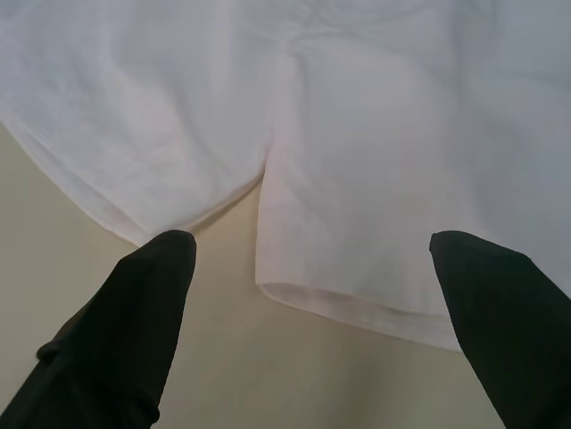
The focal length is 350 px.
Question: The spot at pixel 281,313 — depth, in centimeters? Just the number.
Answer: 15.1

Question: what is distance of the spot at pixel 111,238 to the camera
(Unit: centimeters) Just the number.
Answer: 15.4

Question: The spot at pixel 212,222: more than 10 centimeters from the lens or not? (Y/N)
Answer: Y

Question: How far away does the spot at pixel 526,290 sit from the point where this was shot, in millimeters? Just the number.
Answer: 66

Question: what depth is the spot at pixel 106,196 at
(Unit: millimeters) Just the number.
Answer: 162

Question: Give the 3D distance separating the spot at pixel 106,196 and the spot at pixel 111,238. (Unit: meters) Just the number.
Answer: 0.021

